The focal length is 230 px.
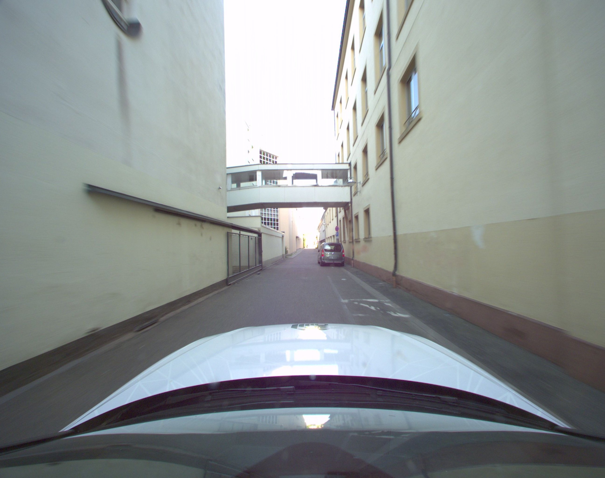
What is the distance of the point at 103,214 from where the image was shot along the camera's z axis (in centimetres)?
345

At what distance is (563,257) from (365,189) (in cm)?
964

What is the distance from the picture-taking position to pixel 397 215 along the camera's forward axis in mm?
7522

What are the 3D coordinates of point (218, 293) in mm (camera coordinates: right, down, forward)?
(-2880, 1771, 7353)

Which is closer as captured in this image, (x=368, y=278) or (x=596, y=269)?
(x=596, y=269)

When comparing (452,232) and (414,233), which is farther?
(414,233)

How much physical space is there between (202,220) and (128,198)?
2.72 metres

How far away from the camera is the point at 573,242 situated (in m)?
2.39

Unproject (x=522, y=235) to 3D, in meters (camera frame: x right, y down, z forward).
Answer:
(2.93, -0.03, 3.07)

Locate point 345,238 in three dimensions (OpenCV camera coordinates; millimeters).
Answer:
(3299, 67, 19128)

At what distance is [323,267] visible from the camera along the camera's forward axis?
55.3 feet

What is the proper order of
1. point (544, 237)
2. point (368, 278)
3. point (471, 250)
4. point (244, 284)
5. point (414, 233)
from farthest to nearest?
point (368, 278), point (244, 284), point (414, 233), point (471, 250), point (544, 237)

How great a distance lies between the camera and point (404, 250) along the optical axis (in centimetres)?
700

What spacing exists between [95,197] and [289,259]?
23.4m

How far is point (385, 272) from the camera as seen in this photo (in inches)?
350

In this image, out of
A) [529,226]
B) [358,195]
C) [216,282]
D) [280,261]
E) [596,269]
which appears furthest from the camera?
[280,261]

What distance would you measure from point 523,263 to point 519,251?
0.54 ft

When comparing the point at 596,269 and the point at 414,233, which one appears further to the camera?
the point at 414,233

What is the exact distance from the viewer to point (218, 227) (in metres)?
7.76

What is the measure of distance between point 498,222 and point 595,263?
138cm

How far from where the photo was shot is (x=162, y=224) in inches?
190

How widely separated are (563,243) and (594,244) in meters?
0.28

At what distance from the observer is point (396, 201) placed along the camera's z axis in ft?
24.8
